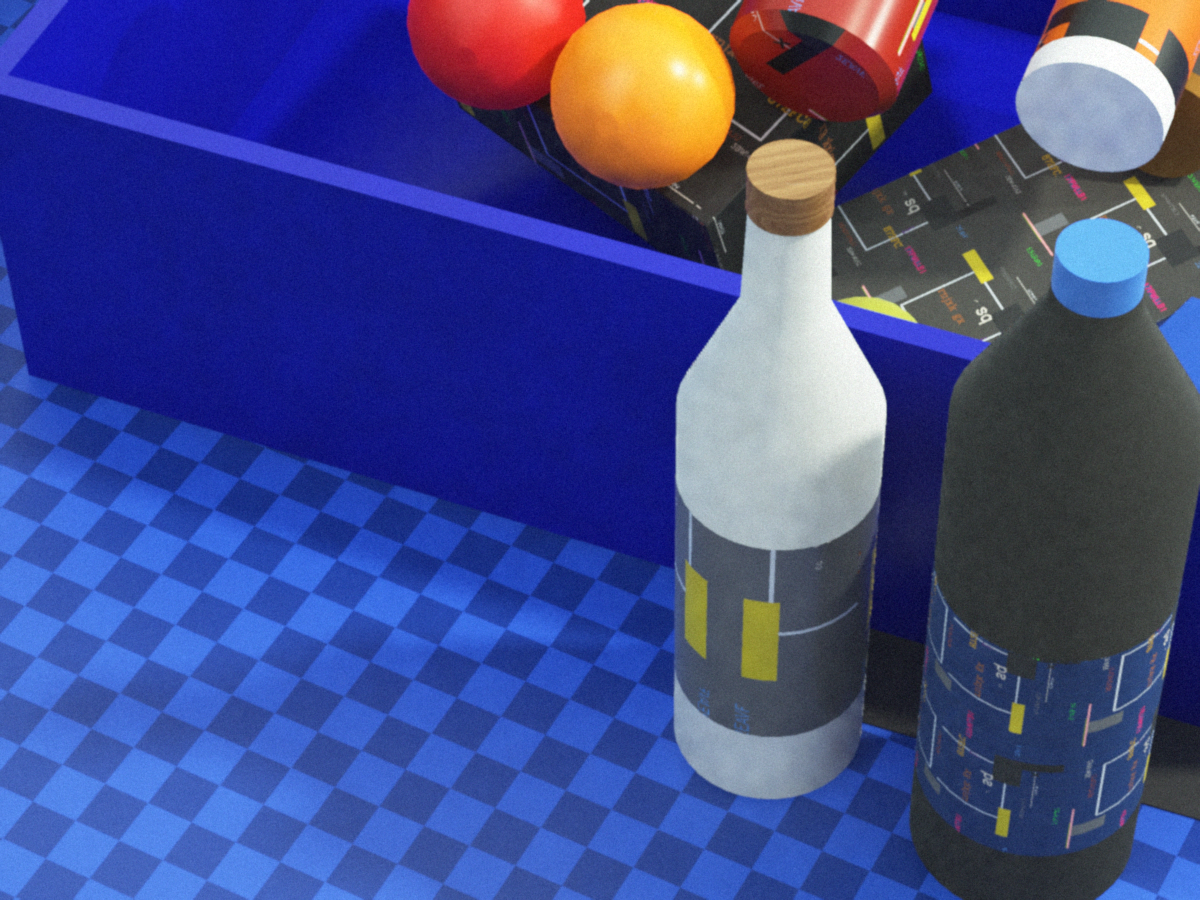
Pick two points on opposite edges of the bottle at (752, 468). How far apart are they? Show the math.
True size ≈ 7.4 cm
Edges: (676, 467), (881, 470)
Apparent size = √((881 - 676)² + (470 - 467)²) = 205 px
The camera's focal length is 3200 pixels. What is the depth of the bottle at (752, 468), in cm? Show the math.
Depth = focal length × true size / apparent size = 3200 × 7.4 / 205 = 115.5 cm
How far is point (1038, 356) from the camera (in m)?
1.050
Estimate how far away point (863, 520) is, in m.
1.169
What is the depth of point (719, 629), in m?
1.202
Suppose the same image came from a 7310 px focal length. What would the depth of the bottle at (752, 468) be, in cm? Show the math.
Depth = focal length × true size / apparent size = 7310 × 7.4 / 205 = 263.9 cm
